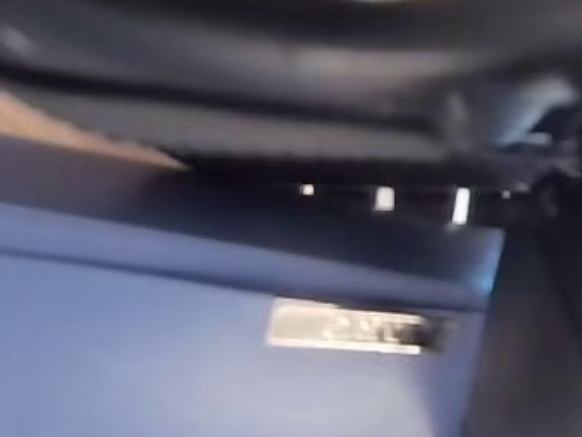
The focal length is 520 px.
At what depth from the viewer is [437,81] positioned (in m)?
0.045

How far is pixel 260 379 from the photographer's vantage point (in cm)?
6.7

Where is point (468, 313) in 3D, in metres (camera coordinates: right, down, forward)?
(0.025, 0.013, 0.070)

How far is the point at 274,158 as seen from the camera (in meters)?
0.063

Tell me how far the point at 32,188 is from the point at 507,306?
0.057m

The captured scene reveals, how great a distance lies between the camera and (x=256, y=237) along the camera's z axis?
0.064 m

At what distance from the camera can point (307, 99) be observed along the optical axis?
0.165 feet

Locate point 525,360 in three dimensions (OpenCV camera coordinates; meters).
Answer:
(0.028, 0.017, 0.056)

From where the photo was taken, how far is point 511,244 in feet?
0.204

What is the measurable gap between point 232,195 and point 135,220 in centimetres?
1.4

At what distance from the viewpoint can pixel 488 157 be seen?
0.178ft

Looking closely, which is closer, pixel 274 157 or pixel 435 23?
pixel 435 23

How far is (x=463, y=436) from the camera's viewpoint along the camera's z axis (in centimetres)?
6.8

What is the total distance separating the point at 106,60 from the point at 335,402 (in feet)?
0.155

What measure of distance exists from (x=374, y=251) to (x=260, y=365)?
21 mm

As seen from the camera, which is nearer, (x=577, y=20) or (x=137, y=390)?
(x=577, y=20)

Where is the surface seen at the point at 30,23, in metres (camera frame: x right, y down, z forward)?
(-0.025, -0.019, 0.061)

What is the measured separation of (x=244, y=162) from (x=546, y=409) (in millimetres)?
46

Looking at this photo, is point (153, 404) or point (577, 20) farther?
point (153, 404)

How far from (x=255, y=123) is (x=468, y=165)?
0.080ft

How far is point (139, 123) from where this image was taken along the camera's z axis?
59mm
